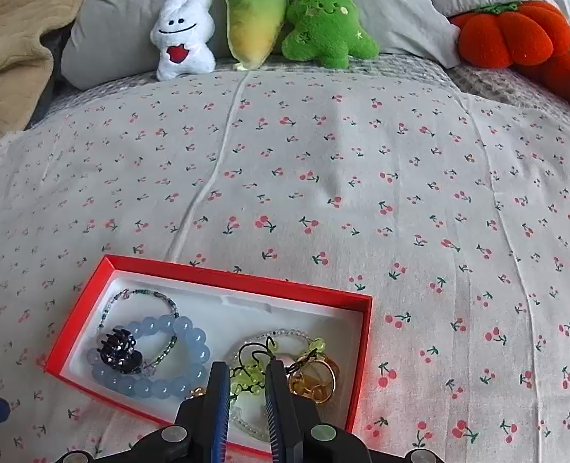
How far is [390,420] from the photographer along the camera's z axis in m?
0.164

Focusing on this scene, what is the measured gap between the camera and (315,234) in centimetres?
25.3

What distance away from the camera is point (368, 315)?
0.158 metres

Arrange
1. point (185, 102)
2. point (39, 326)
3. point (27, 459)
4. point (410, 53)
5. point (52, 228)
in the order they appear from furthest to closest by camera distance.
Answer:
point (410, 53) > point (185, 102) > point (52, 228) > point (39, 326) > point (27, 459)

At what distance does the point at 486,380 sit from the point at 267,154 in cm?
28.6

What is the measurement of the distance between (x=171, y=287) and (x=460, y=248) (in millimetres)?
228

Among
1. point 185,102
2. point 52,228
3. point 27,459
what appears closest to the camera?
point 27,459

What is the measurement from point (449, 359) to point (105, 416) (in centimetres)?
23.9

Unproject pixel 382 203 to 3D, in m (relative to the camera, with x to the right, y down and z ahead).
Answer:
(0.088, -0.027, 0.287)

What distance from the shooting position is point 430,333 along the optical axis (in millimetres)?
201

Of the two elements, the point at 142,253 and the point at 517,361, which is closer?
the point at 517,361

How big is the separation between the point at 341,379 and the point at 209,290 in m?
0.093

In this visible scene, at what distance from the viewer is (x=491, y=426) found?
0.485ft

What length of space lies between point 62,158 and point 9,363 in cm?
31.7

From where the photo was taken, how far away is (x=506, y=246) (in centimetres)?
24.8

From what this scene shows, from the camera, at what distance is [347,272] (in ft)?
0.771

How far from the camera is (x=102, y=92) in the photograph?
611 mm

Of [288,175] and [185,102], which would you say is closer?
[288,175]

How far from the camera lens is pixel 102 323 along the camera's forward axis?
0.183 m

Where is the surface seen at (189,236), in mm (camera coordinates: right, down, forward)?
(-81, 3, 272)

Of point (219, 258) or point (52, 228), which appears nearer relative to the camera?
point (219, 258)

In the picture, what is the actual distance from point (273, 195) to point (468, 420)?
236 mm

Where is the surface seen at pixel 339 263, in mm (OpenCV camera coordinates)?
(41, 23, 239)
